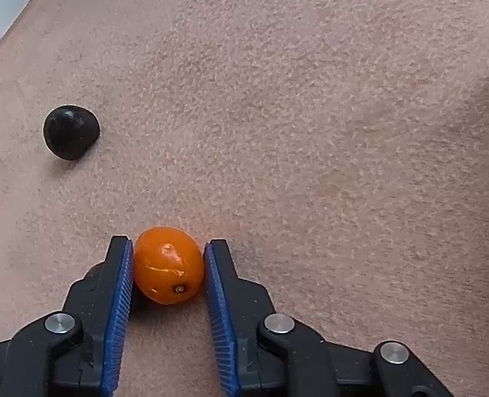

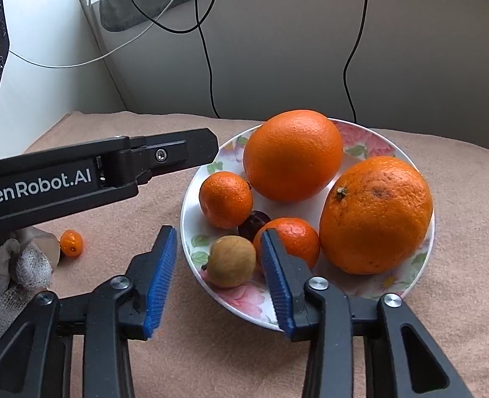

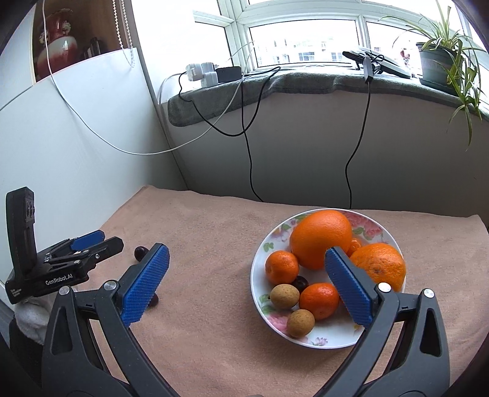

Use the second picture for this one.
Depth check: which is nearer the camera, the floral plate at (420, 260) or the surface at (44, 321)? The nearer one is the surface at (44, 321).
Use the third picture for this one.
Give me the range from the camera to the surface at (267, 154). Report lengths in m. Approximately 0.420 m.
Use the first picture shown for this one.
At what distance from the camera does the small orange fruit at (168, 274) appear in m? Its depth is about 0.117 m.
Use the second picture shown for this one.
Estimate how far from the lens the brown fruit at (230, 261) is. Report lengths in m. It's about 0.134 m away.
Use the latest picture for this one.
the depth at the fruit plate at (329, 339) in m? 0.118 m.
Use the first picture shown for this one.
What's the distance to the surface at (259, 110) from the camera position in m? Approximately 0.142 m.
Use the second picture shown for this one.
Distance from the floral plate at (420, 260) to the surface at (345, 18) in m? ~0.310 m
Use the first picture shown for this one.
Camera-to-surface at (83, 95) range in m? 0.199 m or so.
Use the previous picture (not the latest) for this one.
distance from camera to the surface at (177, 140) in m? Looks like 0.113 m.
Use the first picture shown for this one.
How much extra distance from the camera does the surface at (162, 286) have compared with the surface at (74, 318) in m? It's 0.040 m deeper.
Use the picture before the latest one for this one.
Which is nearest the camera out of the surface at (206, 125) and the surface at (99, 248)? Going with the surface at (99, 248).
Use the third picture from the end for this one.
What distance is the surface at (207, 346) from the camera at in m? Close to 0.120 m.
